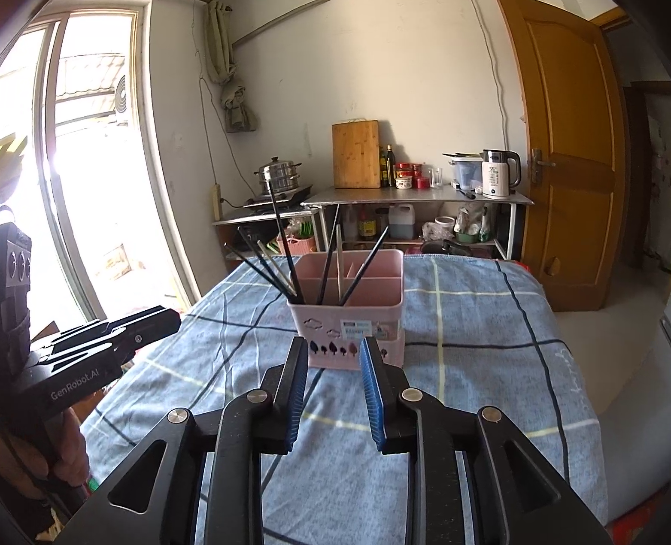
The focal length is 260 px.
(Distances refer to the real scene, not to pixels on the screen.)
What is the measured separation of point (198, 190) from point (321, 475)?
162.2 cm

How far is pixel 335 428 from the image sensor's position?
27.1 centimetres

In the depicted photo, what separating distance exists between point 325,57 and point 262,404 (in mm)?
1928

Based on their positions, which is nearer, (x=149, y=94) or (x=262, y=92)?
(x=149, y=94)

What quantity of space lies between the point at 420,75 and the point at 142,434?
1.922 m

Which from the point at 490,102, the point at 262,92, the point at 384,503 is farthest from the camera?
the point at 262,92

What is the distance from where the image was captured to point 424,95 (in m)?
1.290

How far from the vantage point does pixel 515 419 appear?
22.1cm

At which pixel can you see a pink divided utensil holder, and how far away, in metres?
[350, 329], 0.327 metres

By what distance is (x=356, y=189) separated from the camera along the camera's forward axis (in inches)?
62.97

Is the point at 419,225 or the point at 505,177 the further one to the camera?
the point at 419,225

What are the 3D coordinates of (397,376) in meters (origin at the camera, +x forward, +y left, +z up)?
(0.092, -0.023, -0.039)

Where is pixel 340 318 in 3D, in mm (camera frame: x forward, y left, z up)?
(322, -6, -57)

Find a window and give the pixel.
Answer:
[89, 162]

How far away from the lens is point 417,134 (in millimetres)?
1424

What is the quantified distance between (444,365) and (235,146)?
6.250 ft

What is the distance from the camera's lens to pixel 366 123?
1446 mm

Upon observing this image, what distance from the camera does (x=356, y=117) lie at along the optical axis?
1.482 metres

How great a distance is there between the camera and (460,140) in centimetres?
135.0
